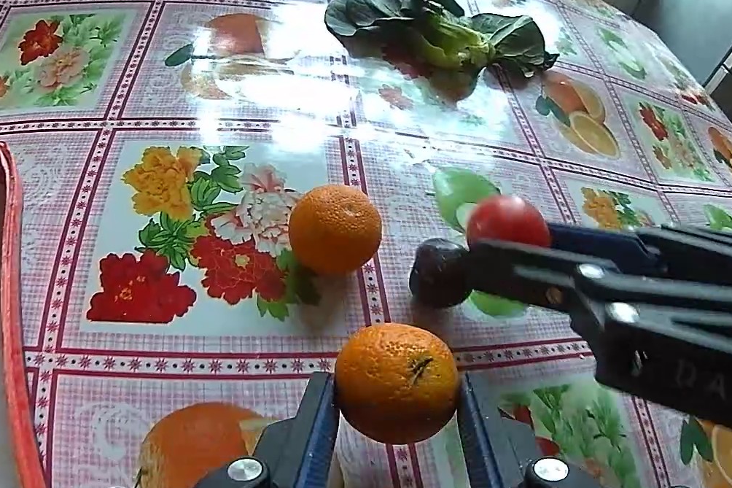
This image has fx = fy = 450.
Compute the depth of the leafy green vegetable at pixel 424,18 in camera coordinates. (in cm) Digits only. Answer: 27.4
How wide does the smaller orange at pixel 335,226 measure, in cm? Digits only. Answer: 3.4
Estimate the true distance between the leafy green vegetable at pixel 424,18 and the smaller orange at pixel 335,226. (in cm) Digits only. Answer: 20.0
